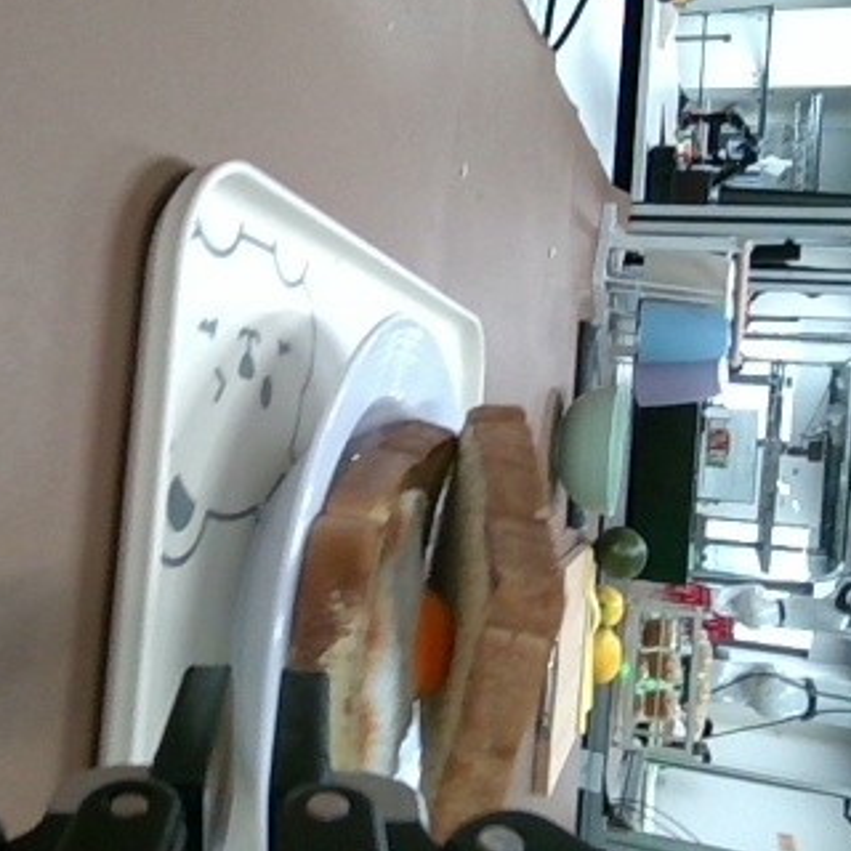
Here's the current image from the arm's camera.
(1) Tell me the horizontal and vertical moves to align the end effector with the plate near <400, 378>.
A. 3.8 centimeters to the right and 4.3 centimeters up B. 3.8 centimeters to the left and 4.3 centimeters up C. 3.8 centimeters to the left and 4.3 centimeters down D. 3.8 centimeters to the right and 4.3 centimeters down
Solution: A
(2) Robot, how far forward along the tool axis is the plate near <400, 378> from your fingertips?
A. 10.2 centimeters B. 20.8 centimeters
Solution: B
